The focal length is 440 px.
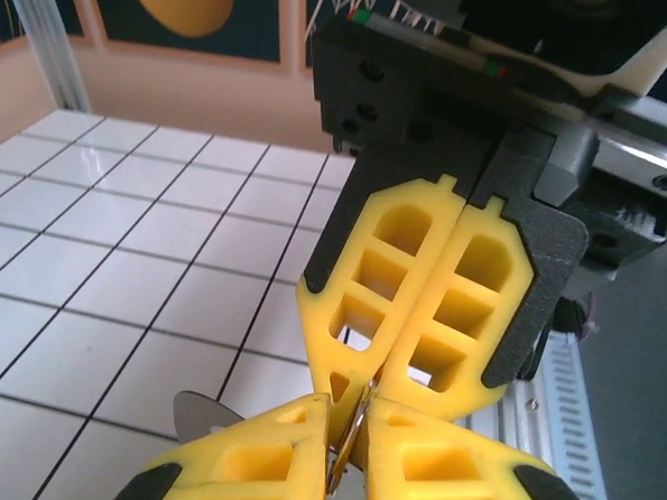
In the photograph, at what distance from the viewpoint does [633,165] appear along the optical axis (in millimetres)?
105

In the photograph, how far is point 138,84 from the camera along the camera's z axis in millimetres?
798

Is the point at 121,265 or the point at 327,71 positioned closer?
the point at 327,71

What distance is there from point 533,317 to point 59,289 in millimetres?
522

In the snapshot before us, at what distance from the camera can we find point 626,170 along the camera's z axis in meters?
0.107

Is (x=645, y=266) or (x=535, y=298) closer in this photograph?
(x=535, y=298)

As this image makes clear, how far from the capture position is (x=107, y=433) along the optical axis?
14.69 inches

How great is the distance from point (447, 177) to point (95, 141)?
759 mm

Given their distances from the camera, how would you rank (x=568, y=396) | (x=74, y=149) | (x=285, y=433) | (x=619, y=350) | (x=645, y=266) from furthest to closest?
(x=74, y=149) > (x=645, y=266) > (x=619, y=350) > (x=568, y=396) > (x=285, y=433)

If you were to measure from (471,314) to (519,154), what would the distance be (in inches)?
1.46

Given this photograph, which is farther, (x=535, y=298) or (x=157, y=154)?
(x=157, y=154)

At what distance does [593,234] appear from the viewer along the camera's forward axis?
12.3cm

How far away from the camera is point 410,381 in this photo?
96 mm

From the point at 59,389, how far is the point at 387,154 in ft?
1.387

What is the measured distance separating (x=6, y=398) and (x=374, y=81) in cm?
44.6

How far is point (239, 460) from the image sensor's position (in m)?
0.072

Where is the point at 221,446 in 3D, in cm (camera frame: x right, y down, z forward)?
(-1.8, 3.1, 7.0)

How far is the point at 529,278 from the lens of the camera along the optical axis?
9.4 centimetres

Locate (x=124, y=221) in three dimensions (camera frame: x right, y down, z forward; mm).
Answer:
(-270, -37, 577)

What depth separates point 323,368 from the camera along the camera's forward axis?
0.098 m

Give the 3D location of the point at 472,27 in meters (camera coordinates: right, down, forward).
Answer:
(0.033, -0.052, 0.103)

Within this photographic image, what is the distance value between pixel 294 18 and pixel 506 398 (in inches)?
23.47

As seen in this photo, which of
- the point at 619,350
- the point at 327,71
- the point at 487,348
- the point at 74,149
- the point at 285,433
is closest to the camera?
the point at 285,433
